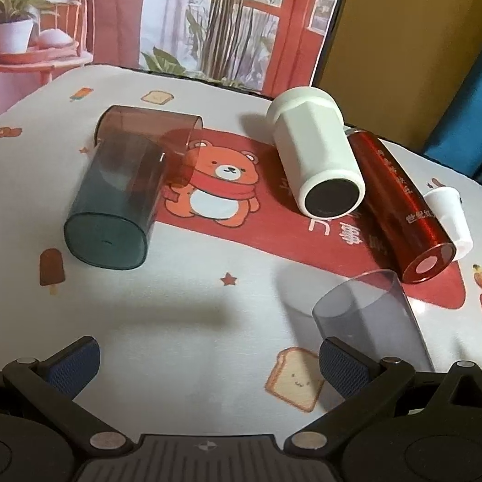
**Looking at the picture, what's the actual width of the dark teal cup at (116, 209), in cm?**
5.7 cm

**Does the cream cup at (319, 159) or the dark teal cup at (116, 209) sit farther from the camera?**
The cream cup

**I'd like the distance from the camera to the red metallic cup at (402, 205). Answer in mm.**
294 mm

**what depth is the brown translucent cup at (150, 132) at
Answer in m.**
0.281 m

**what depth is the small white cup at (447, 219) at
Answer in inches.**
11.9 in

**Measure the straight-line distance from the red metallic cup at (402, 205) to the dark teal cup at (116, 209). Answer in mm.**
263 mm

